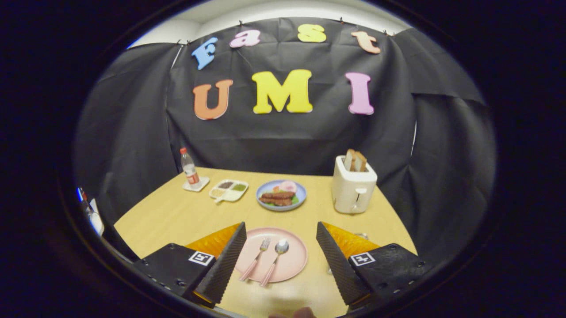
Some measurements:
> Order the spot at [371, 82] and the table seen at [177, 216] by distance to the camera: which is closest? Reply in plain English.
It's the table seen at [177, 216].
> Taking the fork seen at [256, 258] as the reference, how far behind it is the spot at [299, 104] in depth? Reply in plain English.
Just about 44.9 cm.
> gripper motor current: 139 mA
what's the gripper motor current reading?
139 mA
> Next: depth of the spot at [403, 153] minus depth of the blue plate seen at [302, 194]. Reply in plain English.
11.8 cm behind.
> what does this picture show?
A fisheye view from a gripper facing a table set with food, cutlery and a toaster, in front of a black cloth backdrop with colorful letters.
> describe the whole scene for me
A light wooden table is set with a pink plate holding a fork and spoon, a blue plate of food, a small divided dish, a bottle and a white toaster with bread in it. Behind it hangs black cloth with colorful letters reading "Fast UMI". Two gripper fingers with orange and black parts reach in from the bottom.
